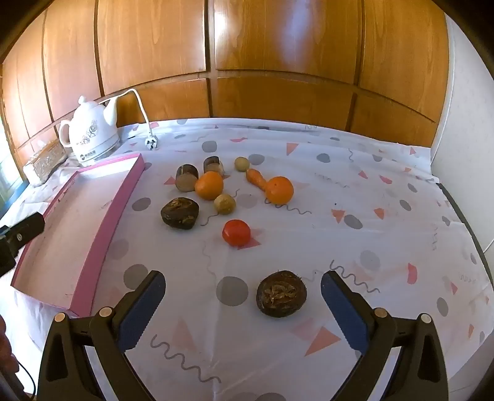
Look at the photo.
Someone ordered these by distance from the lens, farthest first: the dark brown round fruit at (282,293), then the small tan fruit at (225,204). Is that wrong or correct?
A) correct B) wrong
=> B
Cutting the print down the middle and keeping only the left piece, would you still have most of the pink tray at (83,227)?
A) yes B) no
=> A
